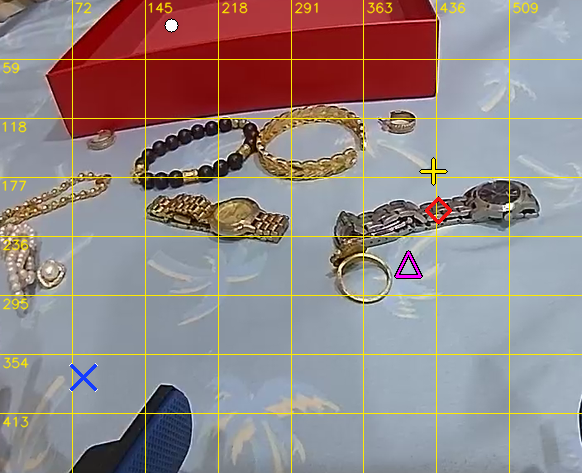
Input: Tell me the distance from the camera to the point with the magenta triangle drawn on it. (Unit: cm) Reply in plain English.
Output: Maybe 19.0cm.
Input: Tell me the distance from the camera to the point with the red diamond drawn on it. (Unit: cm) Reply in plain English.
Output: Somewhere near 20.5cm.
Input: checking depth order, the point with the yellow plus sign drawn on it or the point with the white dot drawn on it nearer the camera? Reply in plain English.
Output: Looks like the point with the yellow plus sign drawn on it.
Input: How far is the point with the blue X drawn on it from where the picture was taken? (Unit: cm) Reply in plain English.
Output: Depth: 17.2cm.
